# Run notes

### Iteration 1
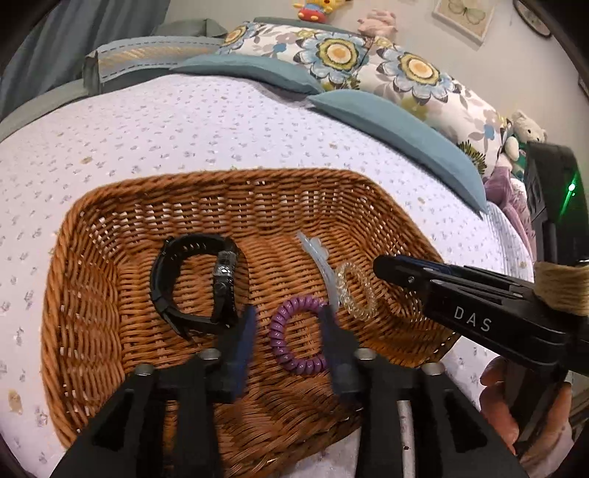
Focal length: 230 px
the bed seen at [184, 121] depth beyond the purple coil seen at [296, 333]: 8.3 in
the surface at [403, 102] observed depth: 23.9 in

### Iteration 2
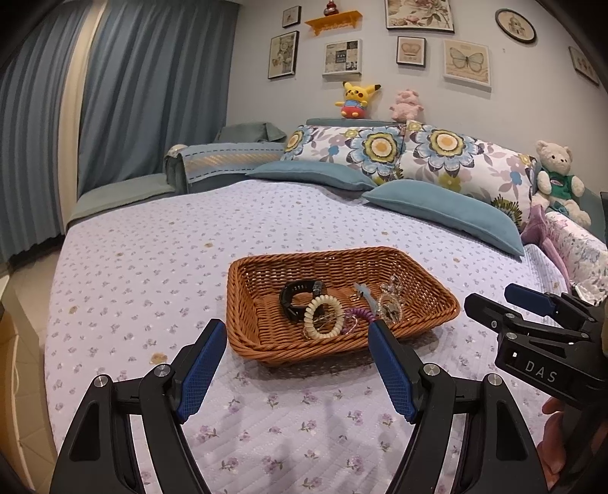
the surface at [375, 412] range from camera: 7.5 in
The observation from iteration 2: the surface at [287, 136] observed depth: 67.0 in
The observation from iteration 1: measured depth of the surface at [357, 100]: 22.0 in
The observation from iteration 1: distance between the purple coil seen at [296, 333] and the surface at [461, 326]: 4.1 in
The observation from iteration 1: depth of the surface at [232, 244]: 5.2 in
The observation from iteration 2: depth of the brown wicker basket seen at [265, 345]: 7.9 in
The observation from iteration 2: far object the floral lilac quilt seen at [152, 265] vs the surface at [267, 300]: the floral lilac quilt seen at [152, 265]
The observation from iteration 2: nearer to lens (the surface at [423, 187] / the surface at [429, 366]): the surface at [429, 366]
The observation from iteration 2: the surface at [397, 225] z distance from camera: 27.4 in
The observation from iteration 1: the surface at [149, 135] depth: 11.8 in
